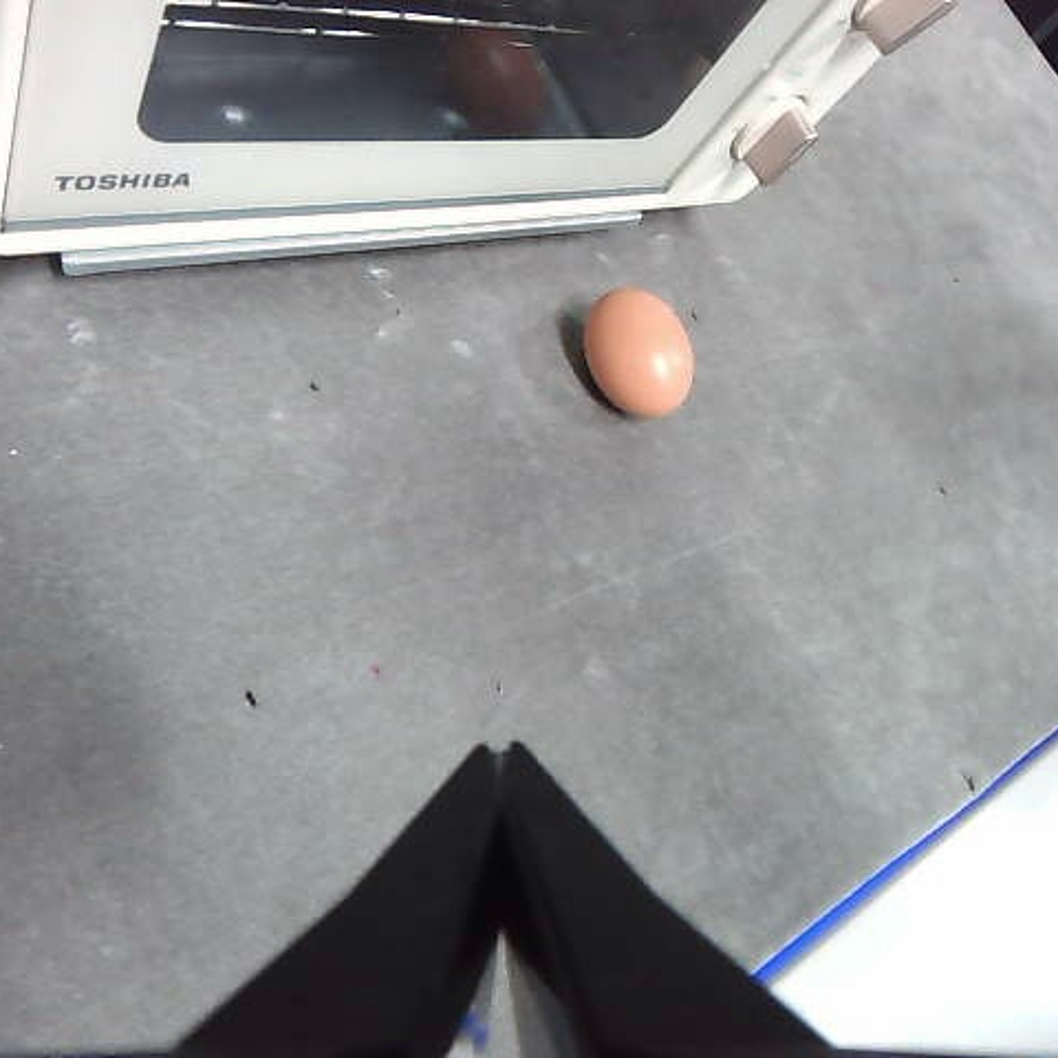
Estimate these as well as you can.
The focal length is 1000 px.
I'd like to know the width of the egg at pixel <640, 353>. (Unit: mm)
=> Approximately 46mm.
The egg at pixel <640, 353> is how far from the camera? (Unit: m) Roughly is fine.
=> Approximately 0.42m.
